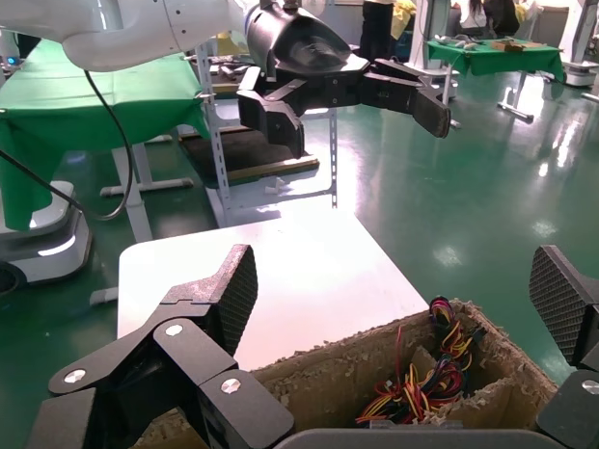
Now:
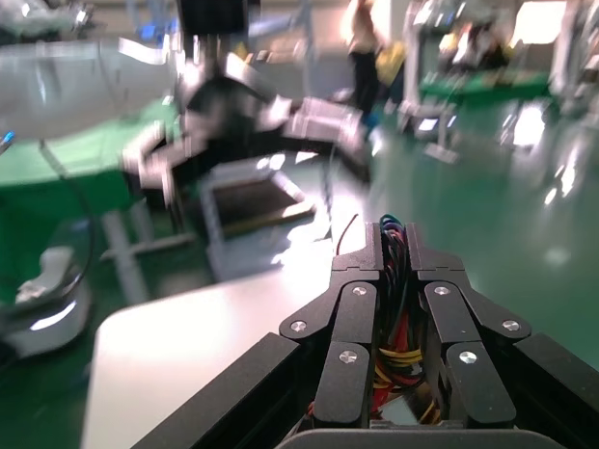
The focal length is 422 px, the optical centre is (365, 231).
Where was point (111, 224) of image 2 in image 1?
[118, 159]
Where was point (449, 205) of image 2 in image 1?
[447, 169]
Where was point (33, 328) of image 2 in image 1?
[40, 255]
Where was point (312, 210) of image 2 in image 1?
[316, 163]
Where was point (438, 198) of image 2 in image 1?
[437, 161]
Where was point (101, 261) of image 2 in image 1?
[102, 196]
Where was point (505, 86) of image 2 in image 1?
[517, 49]
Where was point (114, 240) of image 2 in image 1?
[121, 176]
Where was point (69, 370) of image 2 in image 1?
[74, 299]
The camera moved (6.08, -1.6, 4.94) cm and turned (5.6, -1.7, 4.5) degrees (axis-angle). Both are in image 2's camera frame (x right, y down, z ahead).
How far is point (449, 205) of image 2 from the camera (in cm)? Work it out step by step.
Same point in image 1: (447, 169)
Lens distortion: small
Without the rotation = (447, 169) rotated by (-5.6, 1.7, -4.5) degrees = (456, 204)
Disparity in x = 456 − 449 = 7 px, too small to triangulate
Depth by eye ≈ 305.3 cm
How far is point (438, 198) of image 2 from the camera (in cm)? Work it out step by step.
Same point in image 1: (437, 161)
Lens distortion: small
Without the rotation = (437, 161) rotated by (-5.6, 1.7, -4.5) degrees = (445, 197)
Disparity in x = 445 − 438 = 7 px, too small to triangulate
Depth by eye ≈ 315.3 cm
